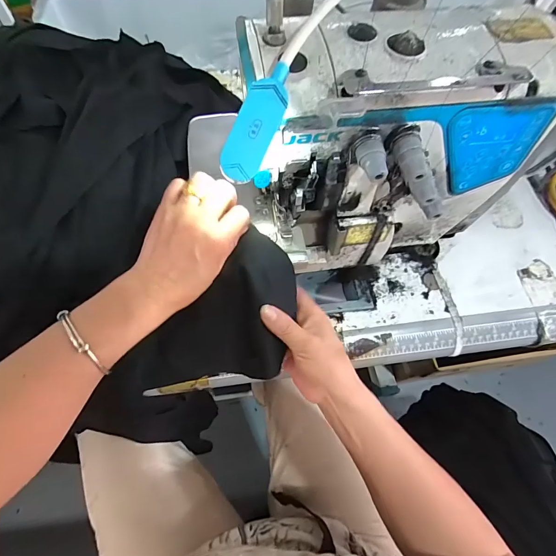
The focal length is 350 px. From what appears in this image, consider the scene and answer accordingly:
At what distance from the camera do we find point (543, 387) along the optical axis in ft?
4.190

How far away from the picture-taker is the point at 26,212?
1.091ft

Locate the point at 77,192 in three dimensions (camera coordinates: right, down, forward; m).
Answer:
(-0.212, -0.090, 0.348)

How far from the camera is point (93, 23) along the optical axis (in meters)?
0.755

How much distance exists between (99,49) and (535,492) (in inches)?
34.70

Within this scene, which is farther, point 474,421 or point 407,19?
point 474,421

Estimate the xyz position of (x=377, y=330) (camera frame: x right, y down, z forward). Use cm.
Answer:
(11.9, 6.2, 44.0)

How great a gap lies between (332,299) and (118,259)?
316 mm

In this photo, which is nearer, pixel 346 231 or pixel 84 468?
pixel 346 231

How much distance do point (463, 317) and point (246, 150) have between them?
0.353 meters

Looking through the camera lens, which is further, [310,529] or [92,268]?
[310,529]

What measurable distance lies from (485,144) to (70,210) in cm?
40.7

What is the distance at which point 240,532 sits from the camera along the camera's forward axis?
0.416 m

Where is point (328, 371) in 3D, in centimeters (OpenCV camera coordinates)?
(4.6, 8.6, 33.8)

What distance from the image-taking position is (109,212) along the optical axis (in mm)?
353

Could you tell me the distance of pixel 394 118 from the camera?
28.8cm

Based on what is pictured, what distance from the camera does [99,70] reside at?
45.3 centimetres

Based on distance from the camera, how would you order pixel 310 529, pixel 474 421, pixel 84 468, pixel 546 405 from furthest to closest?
1. pixel 546 405
2. pixel 474 421
3. pixel 84 468
4. pixel 310 529

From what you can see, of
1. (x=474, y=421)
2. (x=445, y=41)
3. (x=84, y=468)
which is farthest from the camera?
(x=474, y=421)

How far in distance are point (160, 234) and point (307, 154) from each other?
5.74 inches

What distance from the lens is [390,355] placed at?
17.51 inches

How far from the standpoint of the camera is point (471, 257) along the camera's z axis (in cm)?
48.9

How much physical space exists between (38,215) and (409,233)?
16.96 inches
